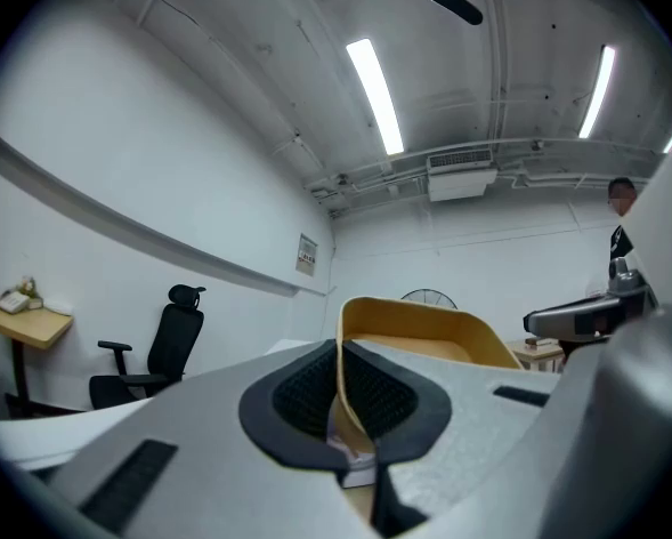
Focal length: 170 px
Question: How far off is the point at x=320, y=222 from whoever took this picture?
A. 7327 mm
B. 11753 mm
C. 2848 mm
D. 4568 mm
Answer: C.

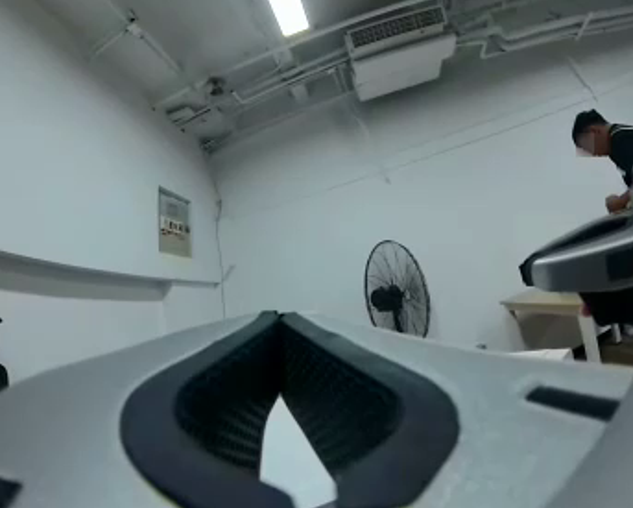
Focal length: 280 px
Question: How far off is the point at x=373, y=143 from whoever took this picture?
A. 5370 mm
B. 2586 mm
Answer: B.

